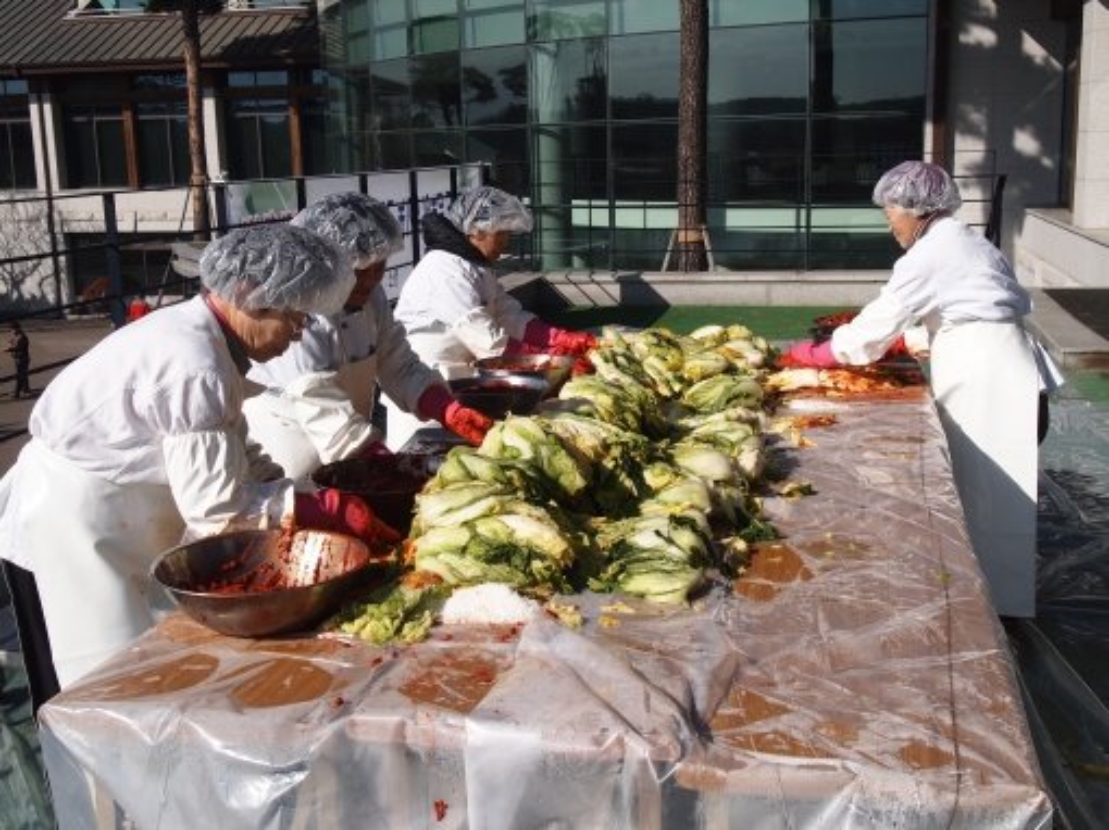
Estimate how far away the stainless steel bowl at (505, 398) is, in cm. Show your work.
Opposite edges: (451, 391), (549, 391)
True span ≈ 35.6 cm
Apparent span = 549 - 451 = 98 px
Focal length ≈ 1250 px
Distance from the camera = focal length · true span / apparent span = 1250 · 35.6 / 98 = 454.1 cm
